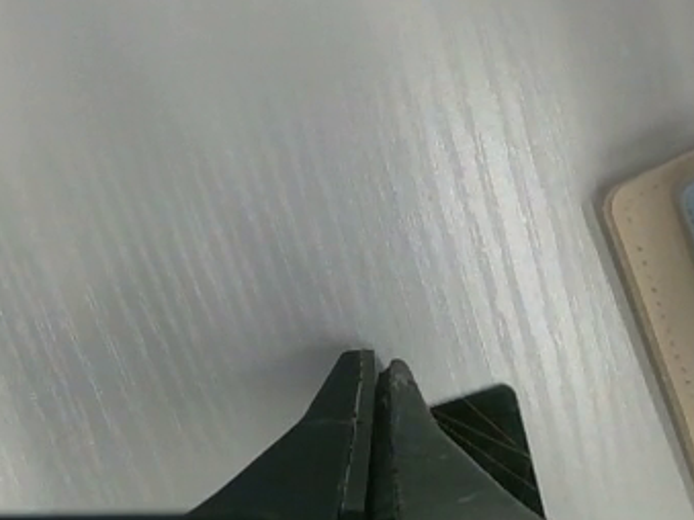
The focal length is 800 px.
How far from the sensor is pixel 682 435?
16.2 centimetres

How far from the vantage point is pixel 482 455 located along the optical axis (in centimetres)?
15.6

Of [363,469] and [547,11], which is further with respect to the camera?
[547,11]

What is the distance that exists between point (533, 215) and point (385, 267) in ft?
0.101

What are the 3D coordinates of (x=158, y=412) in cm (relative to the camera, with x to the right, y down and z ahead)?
(-3.4, 2.8, 14.5)

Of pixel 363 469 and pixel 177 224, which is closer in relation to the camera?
pixel 363 469

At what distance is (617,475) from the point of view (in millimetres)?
162

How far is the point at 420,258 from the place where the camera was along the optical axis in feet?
0.497

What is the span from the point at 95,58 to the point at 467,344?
0.085 m

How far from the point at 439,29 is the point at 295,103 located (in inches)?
1.19

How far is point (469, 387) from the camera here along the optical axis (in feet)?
0.508

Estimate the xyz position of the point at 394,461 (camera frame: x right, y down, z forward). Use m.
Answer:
(0.006, 0.024, 0.094)

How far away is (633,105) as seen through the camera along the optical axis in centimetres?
15.6

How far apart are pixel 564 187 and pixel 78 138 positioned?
9.0 cm

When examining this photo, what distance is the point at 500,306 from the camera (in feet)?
0.508

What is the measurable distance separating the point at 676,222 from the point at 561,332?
3.1 cm

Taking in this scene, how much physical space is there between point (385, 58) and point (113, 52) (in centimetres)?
4.8

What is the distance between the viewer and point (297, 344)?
149 mm

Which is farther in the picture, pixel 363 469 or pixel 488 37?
pixel 488 37

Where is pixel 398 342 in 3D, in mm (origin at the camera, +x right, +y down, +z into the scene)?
(10, 16, 152)

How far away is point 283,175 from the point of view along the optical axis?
5.75 inches
